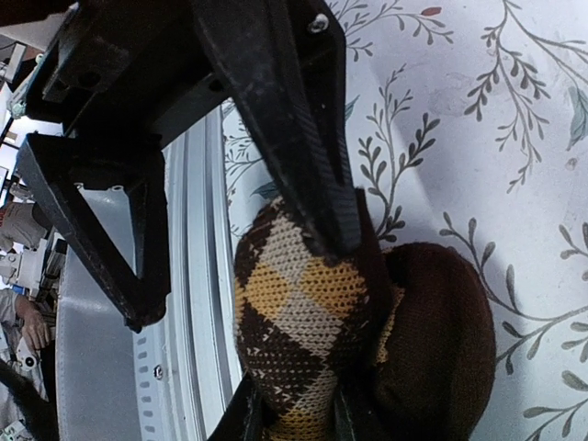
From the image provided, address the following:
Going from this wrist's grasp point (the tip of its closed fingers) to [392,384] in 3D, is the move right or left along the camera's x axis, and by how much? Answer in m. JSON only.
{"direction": "right", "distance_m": 0.024}

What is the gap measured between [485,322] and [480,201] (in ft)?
0.135

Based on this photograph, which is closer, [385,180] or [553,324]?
[553,324]

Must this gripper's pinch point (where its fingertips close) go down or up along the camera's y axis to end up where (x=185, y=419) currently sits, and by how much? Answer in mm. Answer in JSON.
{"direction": "down", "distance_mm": 68}

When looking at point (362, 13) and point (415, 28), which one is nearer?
point (415, 28)

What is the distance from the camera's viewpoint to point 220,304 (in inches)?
6.37

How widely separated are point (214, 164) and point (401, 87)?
0.131 metres

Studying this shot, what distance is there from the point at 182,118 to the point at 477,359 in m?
0.132

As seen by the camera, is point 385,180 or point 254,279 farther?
point 385,180

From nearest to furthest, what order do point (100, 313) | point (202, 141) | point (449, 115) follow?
1. point (449, 115)
2. point (202, 141)
3. point (100, 313)

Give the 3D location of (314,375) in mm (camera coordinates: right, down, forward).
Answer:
(5, 38, 70)

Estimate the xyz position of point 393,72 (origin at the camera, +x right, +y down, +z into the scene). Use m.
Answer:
(0.046, -0.069, 0.131)

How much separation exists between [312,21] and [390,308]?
8.5cm

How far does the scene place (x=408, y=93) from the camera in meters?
0.123

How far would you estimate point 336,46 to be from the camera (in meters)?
0.084

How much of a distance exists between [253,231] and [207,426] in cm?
12.9

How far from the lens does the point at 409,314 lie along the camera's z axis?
0.261 ft

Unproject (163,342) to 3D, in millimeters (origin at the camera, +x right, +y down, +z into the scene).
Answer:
(-88, 82, 186)

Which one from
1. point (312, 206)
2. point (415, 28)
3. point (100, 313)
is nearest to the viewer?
point (312, 206)

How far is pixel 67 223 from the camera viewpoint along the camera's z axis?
3.19 inches

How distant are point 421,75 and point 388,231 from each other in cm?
7.1

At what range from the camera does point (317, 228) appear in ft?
0.197

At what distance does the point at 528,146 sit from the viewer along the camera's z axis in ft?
0.279

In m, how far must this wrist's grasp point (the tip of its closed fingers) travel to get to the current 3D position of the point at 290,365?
0.028

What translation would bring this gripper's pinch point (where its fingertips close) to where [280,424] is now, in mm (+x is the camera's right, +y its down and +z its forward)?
(-5, -4, -30)

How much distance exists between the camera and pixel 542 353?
0.218ft

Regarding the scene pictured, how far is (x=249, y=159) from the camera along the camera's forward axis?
182 mm
